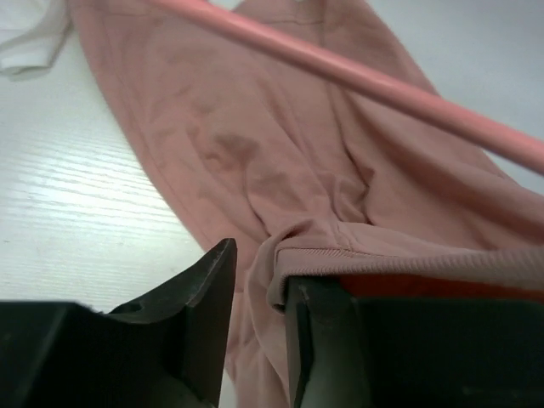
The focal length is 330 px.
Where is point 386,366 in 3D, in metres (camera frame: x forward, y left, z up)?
(0.031, -0.011, -0.015)

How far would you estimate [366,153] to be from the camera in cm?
27.4

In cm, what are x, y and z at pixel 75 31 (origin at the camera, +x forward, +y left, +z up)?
(25.4, 14.9, 13.7)

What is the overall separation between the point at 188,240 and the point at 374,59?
21.9 cm

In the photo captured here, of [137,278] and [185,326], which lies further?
[137,278]

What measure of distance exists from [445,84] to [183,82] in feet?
0.870

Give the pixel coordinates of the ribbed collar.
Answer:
[382, 258]

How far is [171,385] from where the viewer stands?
0.212 ft

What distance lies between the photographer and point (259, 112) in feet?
0.798

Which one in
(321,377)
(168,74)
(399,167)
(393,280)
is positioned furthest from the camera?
(399,167)

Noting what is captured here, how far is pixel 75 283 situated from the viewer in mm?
215

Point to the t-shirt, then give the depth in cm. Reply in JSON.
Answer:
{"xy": [255, 152], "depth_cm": 24.0}

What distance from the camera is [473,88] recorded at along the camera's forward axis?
0.348 meters

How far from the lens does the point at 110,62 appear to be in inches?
9.58

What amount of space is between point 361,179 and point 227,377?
18.2 centimetres

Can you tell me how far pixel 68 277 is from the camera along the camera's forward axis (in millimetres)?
215

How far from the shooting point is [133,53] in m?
0.247

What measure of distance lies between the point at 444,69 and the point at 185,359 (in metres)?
0.386

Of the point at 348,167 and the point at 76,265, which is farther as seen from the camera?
the point at 348,167
